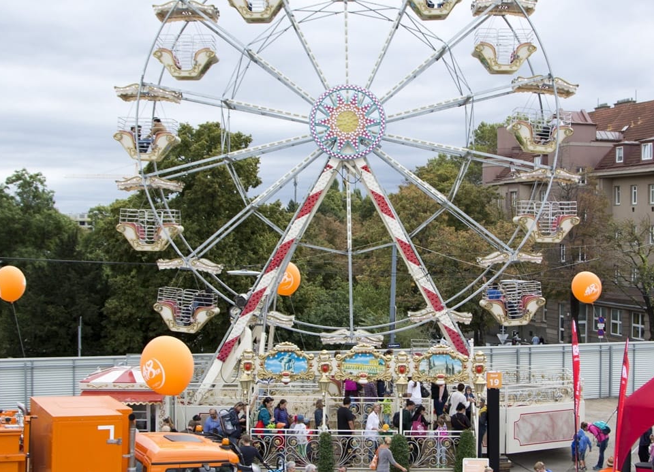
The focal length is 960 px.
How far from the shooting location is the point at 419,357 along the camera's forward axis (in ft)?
77.0

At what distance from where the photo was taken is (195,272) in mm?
23357

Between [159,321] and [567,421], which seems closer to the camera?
[567,421]

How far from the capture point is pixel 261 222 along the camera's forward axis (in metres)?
41.2

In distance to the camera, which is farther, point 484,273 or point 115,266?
point 115,266

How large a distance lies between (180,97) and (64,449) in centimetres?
1291

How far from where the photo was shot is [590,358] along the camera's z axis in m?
32.8

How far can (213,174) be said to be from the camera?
3749 centimetres

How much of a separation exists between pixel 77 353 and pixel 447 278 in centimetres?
1840

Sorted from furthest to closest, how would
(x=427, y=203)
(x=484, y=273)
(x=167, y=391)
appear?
1. (x=427, y=203)
2. (x=484, y=273)
3. (x=167, y=391)

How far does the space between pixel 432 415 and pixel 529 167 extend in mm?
6897

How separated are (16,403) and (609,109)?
4761 centimetres

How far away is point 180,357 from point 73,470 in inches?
186

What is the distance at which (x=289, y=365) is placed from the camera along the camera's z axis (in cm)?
2298

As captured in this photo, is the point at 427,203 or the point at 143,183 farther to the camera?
the point at 427,203

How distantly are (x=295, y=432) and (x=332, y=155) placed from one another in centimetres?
721

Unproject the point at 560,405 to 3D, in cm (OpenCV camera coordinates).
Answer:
(568, 413, 2329)

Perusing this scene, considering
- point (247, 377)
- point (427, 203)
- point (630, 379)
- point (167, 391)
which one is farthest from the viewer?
point (427, 203)

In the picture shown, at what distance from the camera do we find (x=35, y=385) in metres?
28.3

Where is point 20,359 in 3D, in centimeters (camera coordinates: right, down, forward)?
(-908, 367, 2839)

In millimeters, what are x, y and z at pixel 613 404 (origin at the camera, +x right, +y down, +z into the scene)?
(9470, 5579, 31613)

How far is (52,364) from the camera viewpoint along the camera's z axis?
2844 centimetres

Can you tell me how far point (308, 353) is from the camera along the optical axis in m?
23.0
